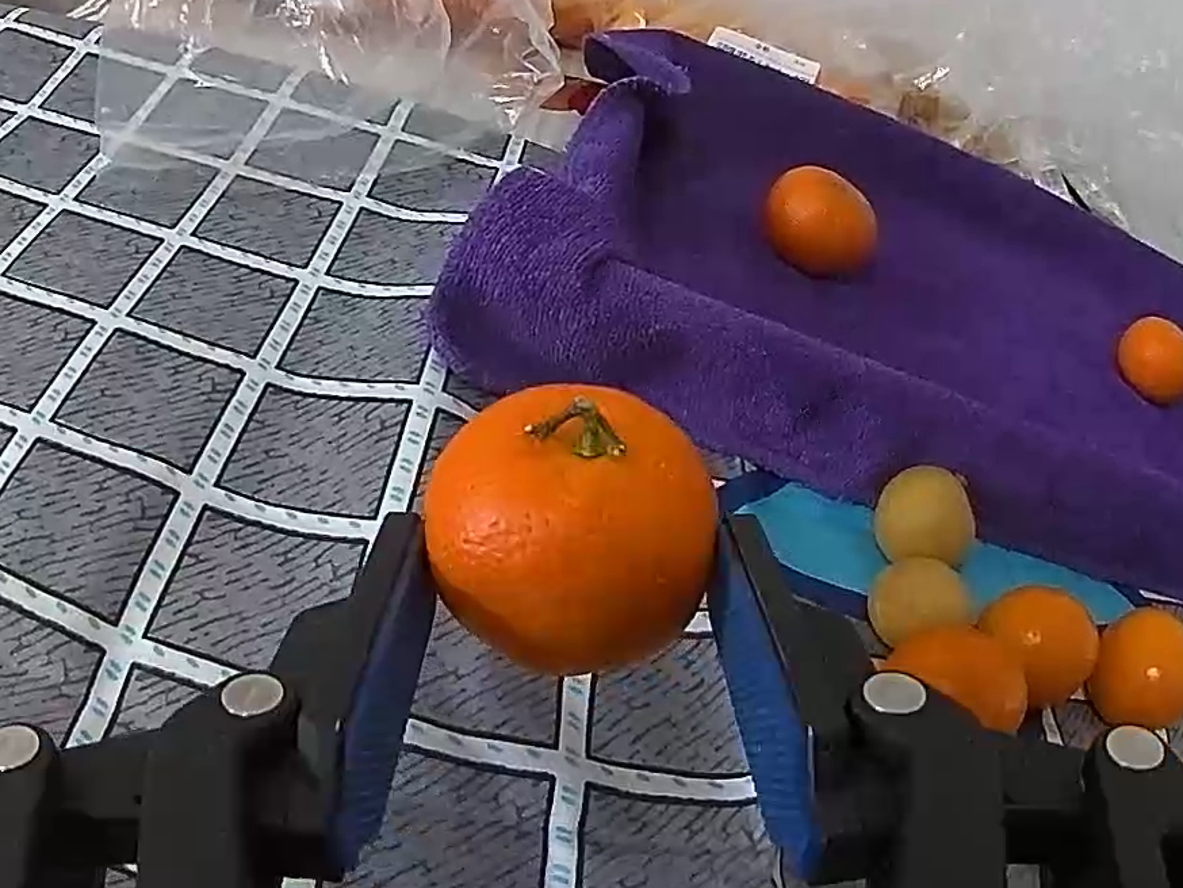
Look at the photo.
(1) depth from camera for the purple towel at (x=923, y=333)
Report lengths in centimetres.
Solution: 27.9 cm
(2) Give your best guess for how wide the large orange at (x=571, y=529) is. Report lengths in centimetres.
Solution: 3.9 cm
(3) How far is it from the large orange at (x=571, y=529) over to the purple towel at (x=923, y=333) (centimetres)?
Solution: 22.0 cm
